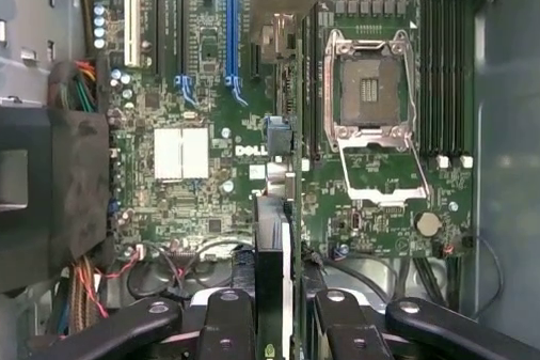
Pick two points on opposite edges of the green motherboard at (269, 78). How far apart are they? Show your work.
Actual size ≈ 31.2 cm
Endpoints: (101, 79), (472, 77)
Size in the image = √((472 − 101)² + (79 − 77)²) = 371 px
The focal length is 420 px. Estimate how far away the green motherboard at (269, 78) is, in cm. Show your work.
Depth = focal length × actual size / size in the image = 420 × 31.2 / 371 = 35.3 cm
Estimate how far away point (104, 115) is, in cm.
32.2
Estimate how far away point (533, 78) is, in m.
0.29
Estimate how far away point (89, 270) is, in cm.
29.3
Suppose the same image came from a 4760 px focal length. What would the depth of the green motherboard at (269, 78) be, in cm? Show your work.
Depth = focal length × actual size / size in the image = 4760 × 31.2 / 371 = 400.3 cm
